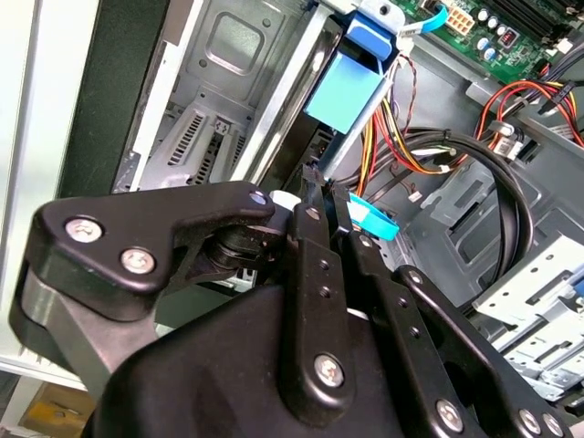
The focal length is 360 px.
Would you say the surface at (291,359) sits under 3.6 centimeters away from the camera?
No.
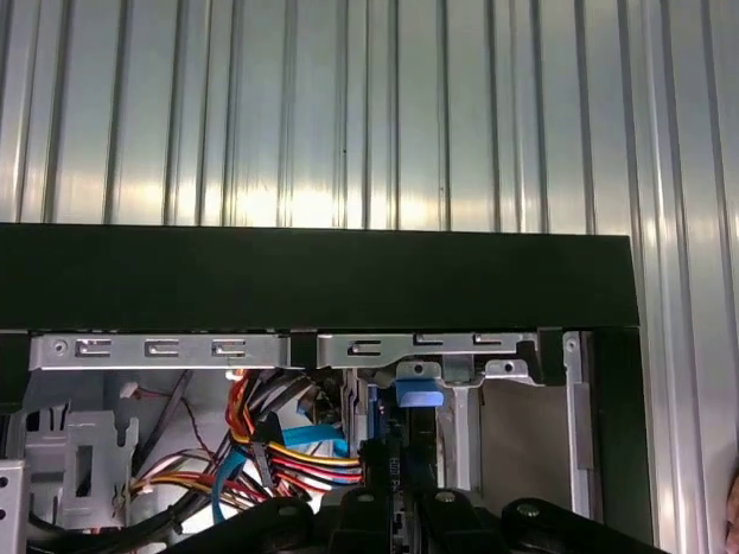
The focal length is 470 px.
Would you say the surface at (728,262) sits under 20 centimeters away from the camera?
No.
